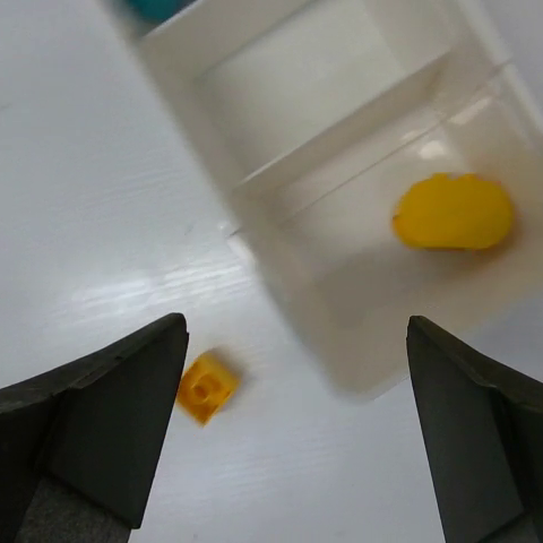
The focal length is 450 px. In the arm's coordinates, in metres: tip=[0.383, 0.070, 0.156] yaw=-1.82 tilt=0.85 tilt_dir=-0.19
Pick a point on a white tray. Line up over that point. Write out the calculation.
White tray: pixel (316, 108)
Spot straight below the gripper: (319, 292)
Offset right in the image ~ -0.001 m
Offset up in the image ~ 0.117 m
Image right, in the arm's axes = (cos(yaw), sin(yaw)) = (cos(-1.82), sin(-1.82)) = (-0.247, -0.969)
Image up, in the arm's axes = (-sin(yaw), cos(yaw)) = (0.969, -0.247)
Move = offset right * image right + offset up * image up = -0.001 * (-0.247, -0.969) + 0.117 * (0.969, -0.247) = (0.114, -0.028) m
Goal = tip + move = (0.383, 0.070) + (0.114, -0.028) = (0.497, 0.042) m
Length of the move = sqrt(0.114**2 + (-0.028)**2) = 0.117 m
Lined up to begin with (within 0.02 m)? 0.117 >= 0.02, so no
